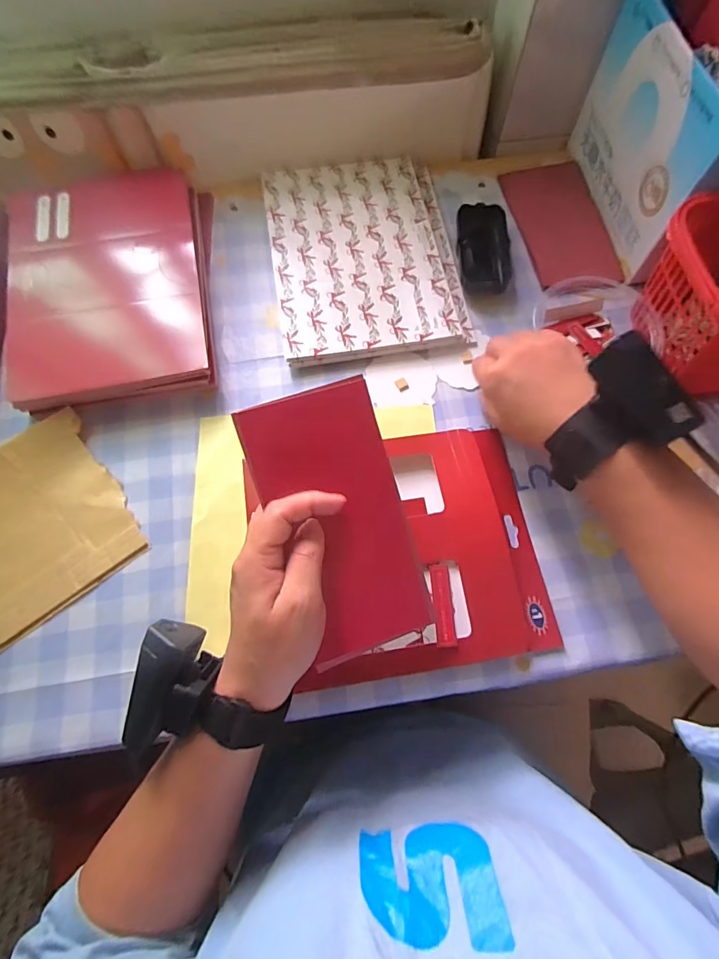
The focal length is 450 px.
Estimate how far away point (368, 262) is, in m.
0.477
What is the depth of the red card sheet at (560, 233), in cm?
51.2
